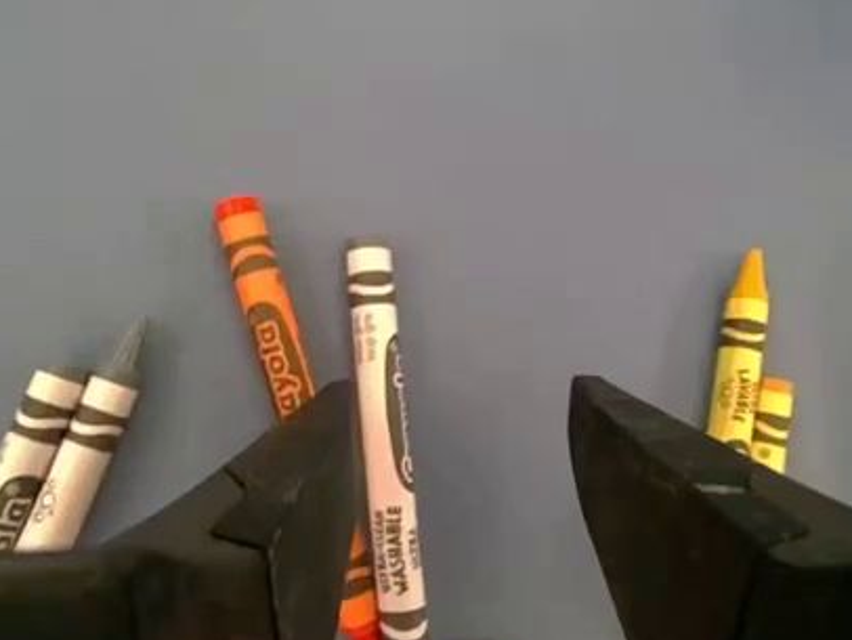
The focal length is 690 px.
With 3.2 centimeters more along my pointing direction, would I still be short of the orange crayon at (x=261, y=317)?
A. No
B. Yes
A
